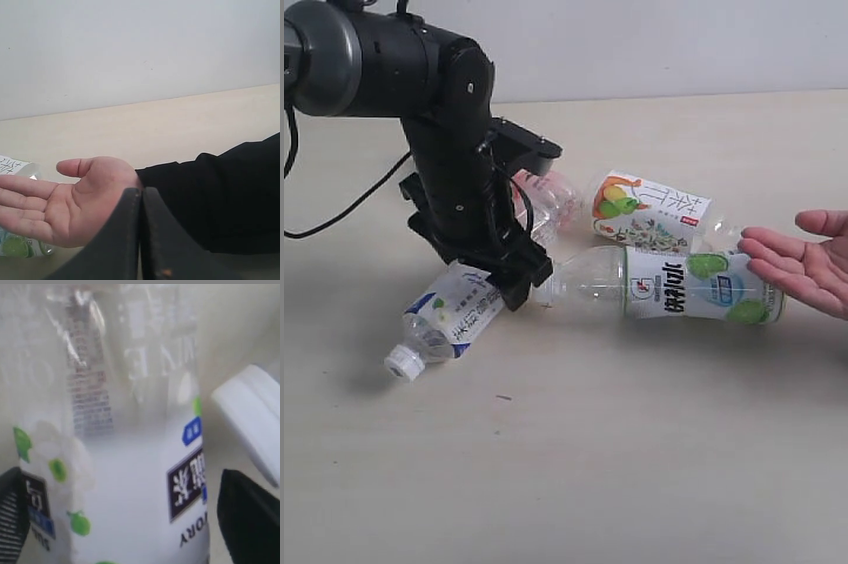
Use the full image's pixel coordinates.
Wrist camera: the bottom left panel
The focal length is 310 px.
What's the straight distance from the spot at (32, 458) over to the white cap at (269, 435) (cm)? 7 cm
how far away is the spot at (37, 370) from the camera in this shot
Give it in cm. 8 cm
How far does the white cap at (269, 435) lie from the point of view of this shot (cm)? 9 cm
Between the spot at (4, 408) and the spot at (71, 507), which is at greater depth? the spot at (4, 408)
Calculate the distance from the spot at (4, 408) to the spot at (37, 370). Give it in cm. 8 cm
